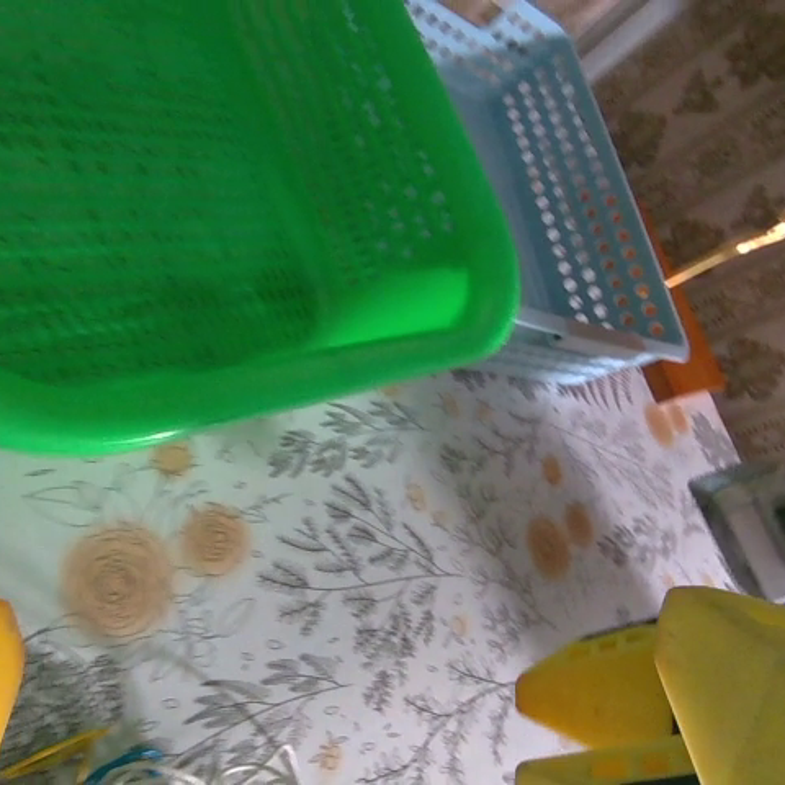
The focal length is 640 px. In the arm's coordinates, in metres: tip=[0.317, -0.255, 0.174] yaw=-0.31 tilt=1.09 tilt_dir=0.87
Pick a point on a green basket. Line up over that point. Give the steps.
Green basket: pixel (102, 224)
Where the gripper would land: (51, 693)
Error right in the picture ≈ -0.018 m, after correcting for the viewing angle (in raw pixels, the point is right of the landing spot)
Error up in the picture ≈ 0.184 m
Picture right, in the arm's axes = (cos(yaw), sin(yaw)) = (cos(-0.31), sin(-0.31)) = (0.952, -0.305)
Picture up, in the arm's axes = (-sin(yaw), cos(yaw)) = (0.305, 0.952)
Move = error right · picture right + error up · picture up = -0.018 · (0.952, -0.305) + 0.184 · (0.305, 0.952) = (0.039, 0.181) m
Target = tip + move = (0.317, -0.255) + (0.039, 0.181) = (0.356, -0.074) m
Length of the move = √(0.039² + 0.181²) = 0.185 m
Lined up to begin with (within 0.02 m)? 0.185 ≥ 0.02, so no
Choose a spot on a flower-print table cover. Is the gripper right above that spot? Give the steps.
Flower-print table cover: pixel (375, 555)
Where the gripper would land: (51, 693)
Error right in the picture ≈ 0.137 m
Error up in the picture ≈ 0.065 m
Picture right, in the arm's axes = (cos(yaw), sin(yaw)) = (cos(-0.31), sin(-0.31)) = (0.952, -0.305)
Picture up, in the arm's axes = (-sin(yaw), cos(yaw)) = (0.305, 0.952)
Move = error right · picture right + error up · picture up = 0.137 · (0.952, -0.305) + 0.065 · (0.305, 0.952) = (0.150, 0.020) m
Target = tip + move = (0.317, -0.255) + (0.150, 0.020) = (0.467, -0.235) m
Length of the move = √(0.150² + 0.020²) = 0.151 m
Lined up (within 0.02 m)? 0.151 ≥ 0.02, so no
